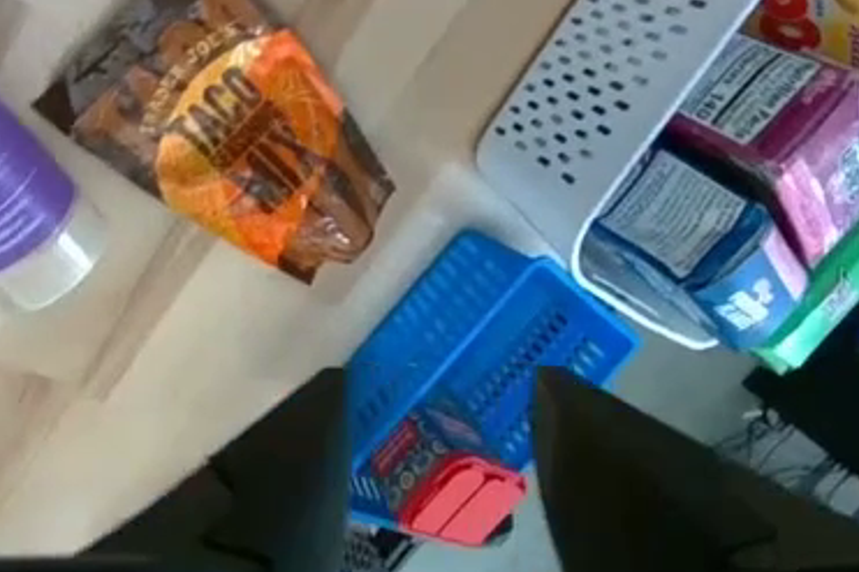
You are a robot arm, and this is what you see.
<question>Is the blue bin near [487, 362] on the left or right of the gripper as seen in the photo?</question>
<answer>right</answer>
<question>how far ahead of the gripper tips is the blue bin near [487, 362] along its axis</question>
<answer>283mm</answer>
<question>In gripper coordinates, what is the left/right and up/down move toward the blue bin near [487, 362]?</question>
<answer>46mm to the right and 138mm down</answer>
